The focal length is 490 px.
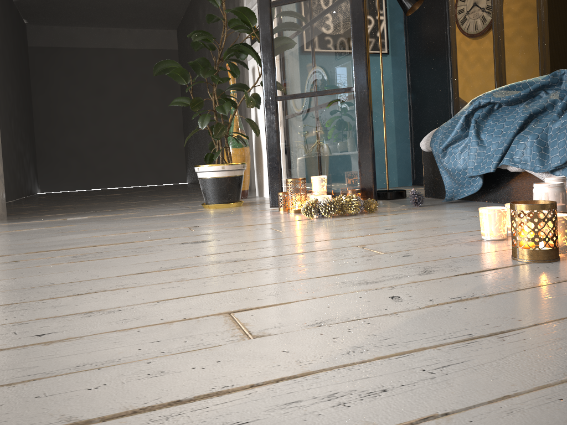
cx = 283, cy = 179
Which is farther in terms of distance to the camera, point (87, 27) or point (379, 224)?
point (87, 27)

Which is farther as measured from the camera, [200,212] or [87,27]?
[87,27]

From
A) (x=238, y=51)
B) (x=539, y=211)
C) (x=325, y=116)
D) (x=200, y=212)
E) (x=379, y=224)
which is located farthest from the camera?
(x=238, y=51)

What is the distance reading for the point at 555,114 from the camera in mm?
2085

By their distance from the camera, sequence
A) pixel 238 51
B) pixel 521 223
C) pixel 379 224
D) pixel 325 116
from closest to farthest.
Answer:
pixel 521 223 → pixel 379 224 → pixel 325 116 → pixel 238 51

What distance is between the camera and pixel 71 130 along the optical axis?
8963 millimetres

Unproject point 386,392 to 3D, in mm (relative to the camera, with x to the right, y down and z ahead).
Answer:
(120, 248, 568)

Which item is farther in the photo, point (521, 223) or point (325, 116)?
point (325, 116)

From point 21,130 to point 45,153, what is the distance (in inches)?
59.6

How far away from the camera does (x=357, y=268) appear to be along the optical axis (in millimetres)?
1221

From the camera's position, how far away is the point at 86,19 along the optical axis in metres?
8.59

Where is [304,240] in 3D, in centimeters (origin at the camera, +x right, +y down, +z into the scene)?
(7, 21, 171)

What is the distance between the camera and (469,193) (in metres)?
2.60

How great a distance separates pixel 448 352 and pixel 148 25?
30.9ft

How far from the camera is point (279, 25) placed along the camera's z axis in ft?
9.43

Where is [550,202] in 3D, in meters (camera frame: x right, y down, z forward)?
(0.66, 0.06, 1.22)

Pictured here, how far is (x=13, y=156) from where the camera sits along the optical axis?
6591 millimetres

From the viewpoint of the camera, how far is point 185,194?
5333 mm

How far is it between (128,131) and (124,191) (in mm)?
2205

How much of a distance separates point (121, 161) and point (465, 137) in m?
7.80

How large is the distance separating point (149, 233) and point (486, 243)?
1.38m

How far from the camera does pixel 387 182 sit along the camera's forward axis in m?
3.22

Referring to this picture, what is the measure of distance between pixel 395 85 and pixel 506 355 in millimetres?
3893
